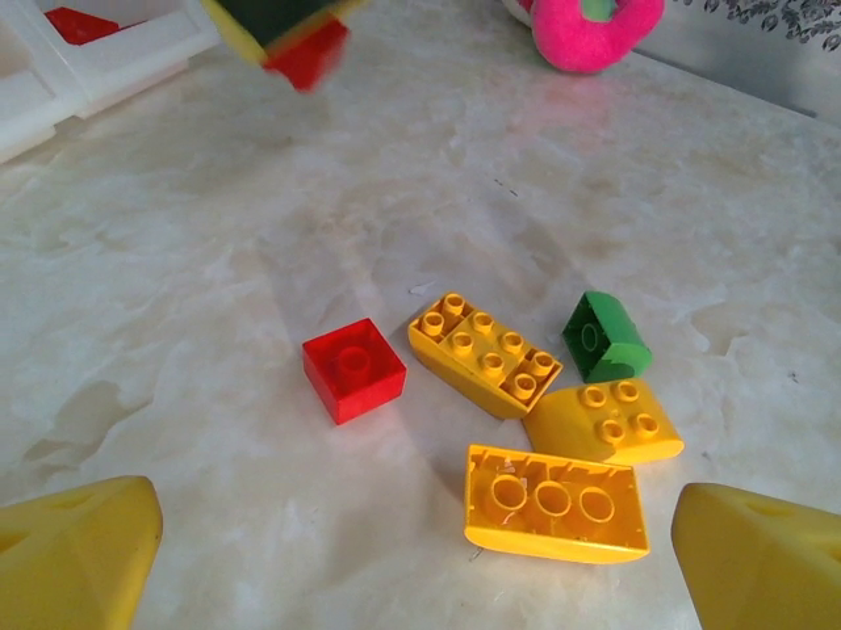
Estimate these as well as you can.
Operator: Determine if the end effector, advanced 70 millimetres along its pointing direction, would still be short of the red lego located at <355, 370>.
Robot: Yes.
Operator: Does the small green brick located at <609, 351> appear on the right-hand side relative to the gripper?
Robot: Yes.
Operator: The red lego located at <355, 370> right of the gripper?
Robot: No.
Operator: what's the forward distance to the small green brick located at <609, 351> from the fingertips along the gripper's axis
Report lengths in millimetres.
Robot: 128 millimetres from the fingertips.
